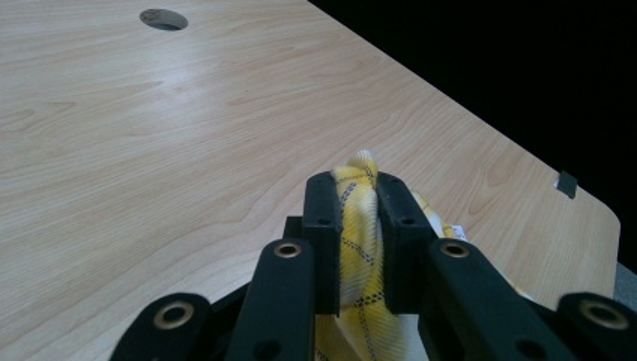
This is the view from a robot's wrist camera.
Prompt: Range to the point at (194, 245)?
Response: 20.4 centimetres

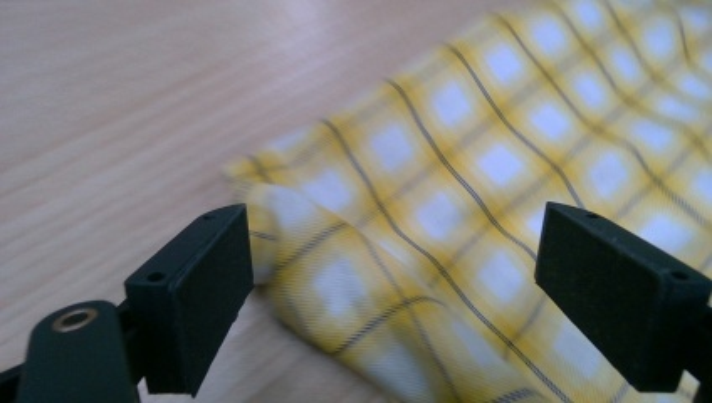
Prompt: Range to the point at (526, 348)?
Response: 11.1 centimetres

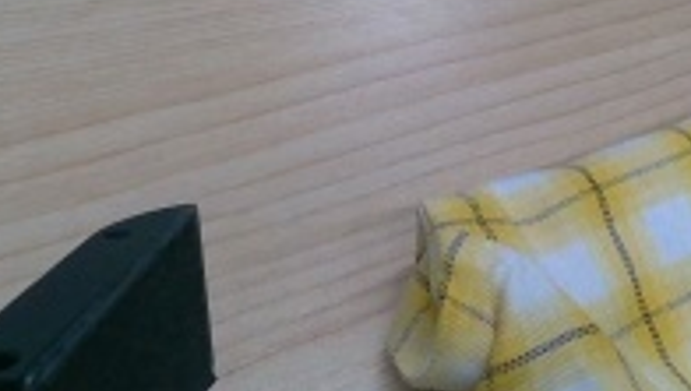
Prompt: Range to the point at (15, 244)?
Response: 16.9 centimetres

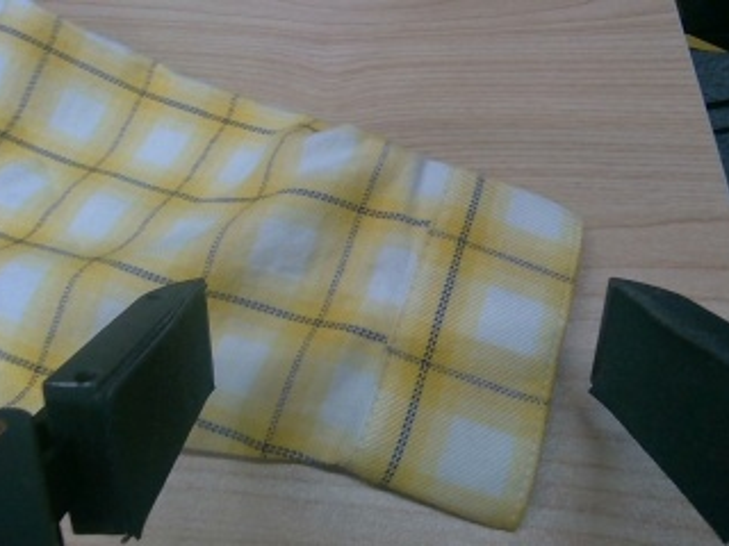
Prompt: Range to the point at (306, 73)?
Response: 16.2 centimetres

